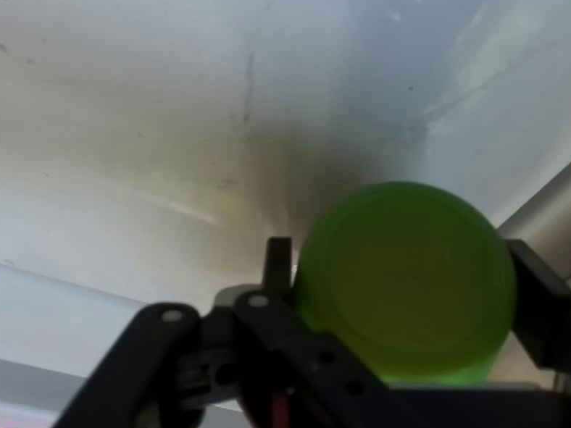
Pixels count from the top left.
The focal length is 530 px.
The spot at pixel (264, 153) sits 20cm from the camera.
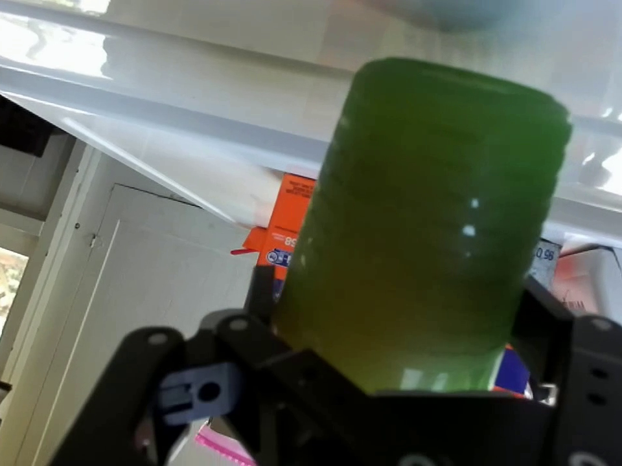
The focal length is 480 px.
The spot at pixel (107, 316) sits 140cm from the camera.
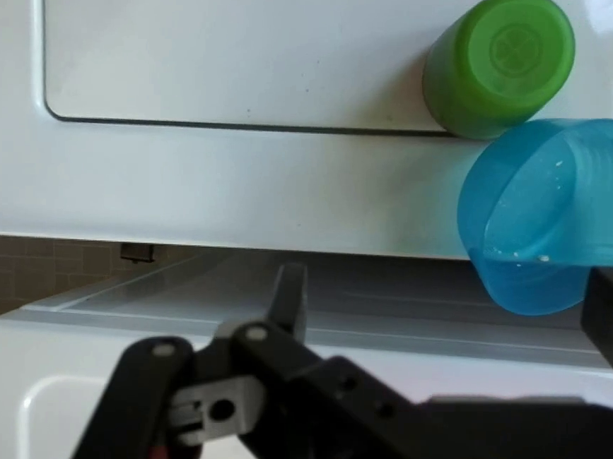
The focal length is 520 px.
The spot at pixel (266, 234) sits 36cm from the camera.
